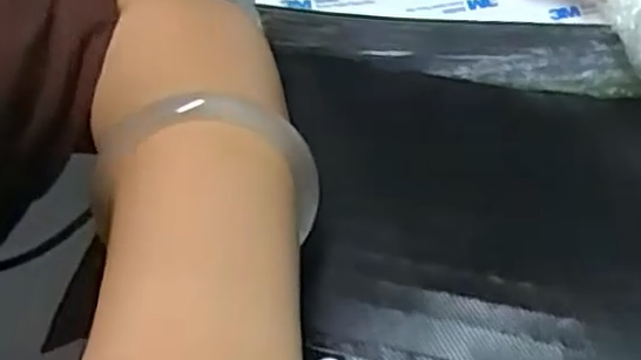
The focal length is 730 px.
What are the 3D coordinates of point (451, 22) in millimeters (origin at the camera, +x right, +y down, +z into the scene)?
(53, -64, 293)

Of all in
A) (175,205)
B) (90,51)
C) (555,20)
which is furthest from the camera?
(555,20)

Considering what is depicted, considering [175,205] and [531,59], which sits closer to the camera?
[175,205]

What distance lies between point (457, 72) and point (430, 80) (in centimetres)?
1.3

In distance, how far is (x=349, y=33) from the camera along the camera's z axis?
307 mm

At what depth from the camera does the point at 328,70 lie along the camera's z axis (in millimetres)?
324

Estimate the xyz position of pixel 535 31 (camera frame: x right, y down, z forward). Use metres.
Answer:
(0.087, -0.061, 0.288)

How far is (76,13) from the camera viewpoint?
25.3 centimetres

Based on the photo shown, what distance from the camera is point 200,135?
21.6 cm

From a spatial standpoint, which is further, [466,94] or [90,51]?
[466,94]

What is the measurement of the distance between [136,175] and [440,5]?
15.0cm

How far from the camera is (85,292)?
290 mm

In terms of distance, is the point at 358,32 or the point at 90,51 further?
the point at 358,32

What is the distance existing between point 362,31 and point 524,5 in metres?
0.068

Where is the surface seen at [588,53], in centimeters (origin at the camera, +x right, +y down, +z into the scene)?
(11.1, -5.3, 28.8)

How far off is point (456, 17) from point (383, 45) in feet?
0.111

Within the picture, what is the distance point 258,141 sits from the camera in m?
0.221

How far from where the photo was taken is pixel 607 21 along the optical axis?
10.88 inches

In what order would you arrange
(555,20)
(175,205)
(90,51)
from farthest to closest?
(555,20) > (90,51) > (175,205)

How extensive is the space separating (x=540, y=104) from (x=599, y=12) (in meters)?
0.047

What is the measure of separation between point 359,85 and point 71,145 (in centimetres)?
11.9

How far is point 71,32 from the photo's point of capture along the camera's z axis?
248 mm

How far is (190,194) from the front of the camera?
20.5cm
